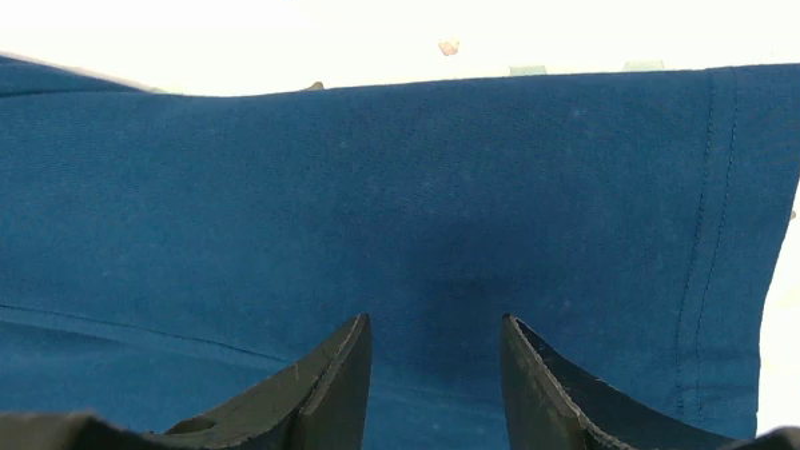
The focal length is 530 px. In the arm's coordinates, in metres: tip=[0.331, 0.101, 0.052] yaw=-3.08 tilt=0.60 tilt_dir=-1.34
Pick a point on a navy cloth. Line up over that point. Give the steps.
Navy cloth: pixel (191, 238)
Going straight down, the gripper lands at: (444, 293)
Offset right in the image ~ -0.085 m
Offset up in the image ~ 0.018 m
Image right, in the arm's axes = (cos(yaw), sin(yaw)) = (cos(-3.08), sin(-3.08)) = (-0.998, -0.062)
Image up, in the arm's axes = (-sin(yaw), cos(yaw)) = (0.062, -0.998)
Move = offset right * image right + offset up * image up = -0.085 * (-0.998, -0.062) + 0.018 * (0.062, -0.998) = (0.086, -0.013) m
New position = tip + move = (0.331, 0.101) + (0.086, -0.013) = (0.417, 0.088) m
Length of the move = sqrt(0.086**2 + (-0.013)**2) = 0.087 m
Lined up to begin with (within 0.02 m)? 0.087 >= 0.02, so no
